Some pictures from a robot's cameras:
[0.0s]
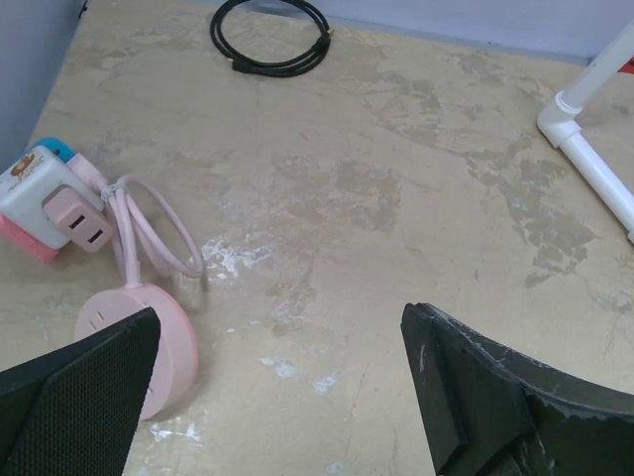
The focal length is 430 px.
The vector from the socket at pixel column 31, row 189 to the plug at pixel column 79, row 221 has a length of 0.05 m.
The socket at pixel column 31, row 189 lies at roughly 0.31 m from the camera.
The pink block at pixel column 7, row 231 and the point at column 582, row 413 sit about 0.38 m from each other.
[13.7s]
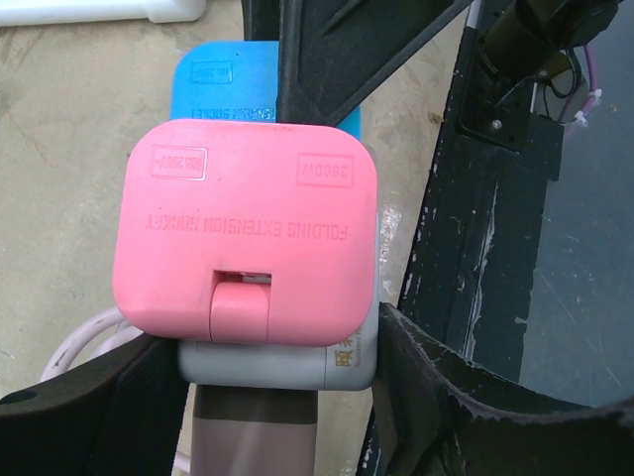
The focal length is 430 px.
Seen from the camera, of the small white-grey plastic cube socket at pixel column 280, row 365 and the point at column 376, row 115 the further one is the point at column 376, row 115.
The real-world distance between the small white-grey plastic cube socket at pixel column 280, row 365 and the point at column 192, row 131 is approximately 0.07 m.
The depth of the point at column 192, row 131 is 0.11 m.
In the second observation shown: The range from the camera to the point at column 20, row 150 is 0.32 m.
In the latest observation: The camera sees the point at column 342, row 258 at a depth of 0.10 m.
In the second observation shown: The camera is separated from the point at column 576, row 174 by 0.42 m.
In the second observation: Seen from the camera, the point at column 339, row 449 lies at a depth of 0.31 m.
